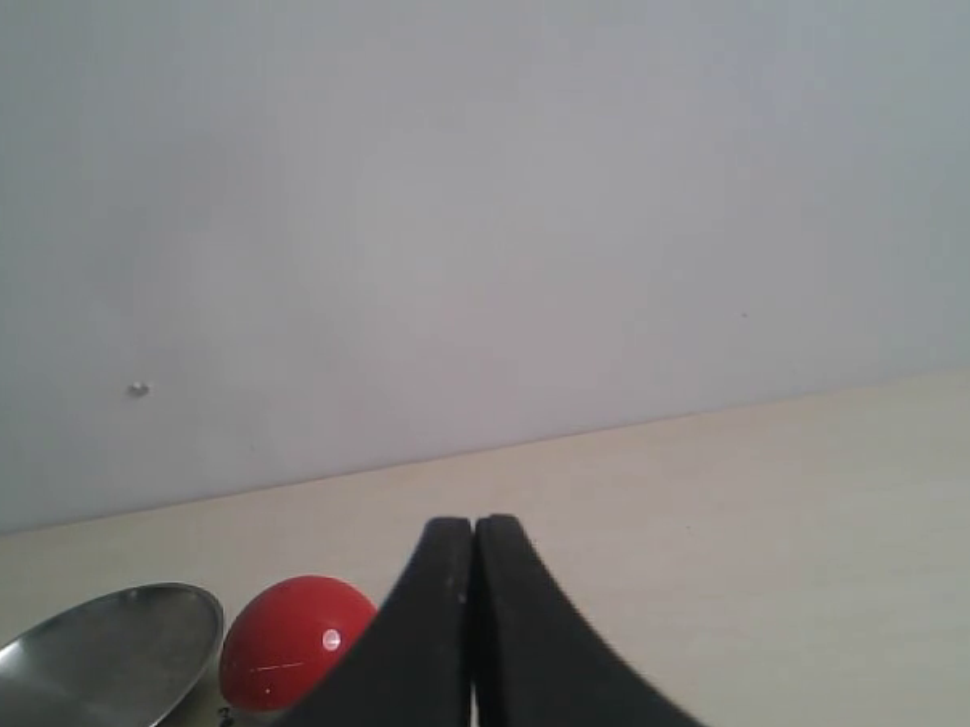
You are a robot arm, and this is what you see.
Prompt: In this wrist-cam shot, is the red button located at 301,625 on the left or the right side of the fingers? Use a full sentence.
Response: To grasp the red button located at 301,625, the jaws have to slide left.

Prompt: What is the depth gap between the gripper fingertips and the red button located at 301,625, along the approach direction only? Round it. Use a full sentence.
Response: Measured along the approach axis, the fingertips are short of the red button located at 301,625 by 0.24 m.

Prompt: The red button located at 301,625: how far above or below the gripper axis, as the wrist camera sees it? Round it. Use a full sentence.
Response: In gripper coordinates, the vertical delta from the gripper's pointing axis to the red button located at 301,625 is 0.20 m down.

